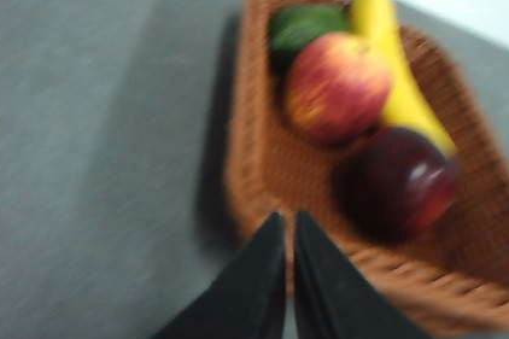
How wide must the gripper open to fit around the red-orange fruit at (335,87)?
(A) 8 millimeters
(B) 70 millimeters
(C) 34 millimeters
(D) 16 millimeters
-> (B)
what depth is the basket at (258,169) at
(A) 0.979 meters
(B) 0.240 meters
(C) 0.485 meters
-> (B)
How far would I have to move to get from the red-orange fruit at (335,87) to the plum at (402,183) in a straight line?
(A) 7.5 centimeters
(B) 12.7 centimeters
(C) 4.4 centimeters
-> (A)
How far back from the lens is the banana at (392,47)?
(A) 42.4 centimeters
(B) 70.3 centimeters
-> (A)
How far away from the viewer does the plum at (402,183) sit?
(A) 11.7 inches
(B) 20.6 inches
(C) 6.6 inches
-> (A)
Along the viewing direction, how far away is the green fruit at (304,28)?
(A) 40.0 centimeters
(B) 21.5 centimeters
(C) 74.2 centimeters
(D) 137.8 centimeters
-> (A)
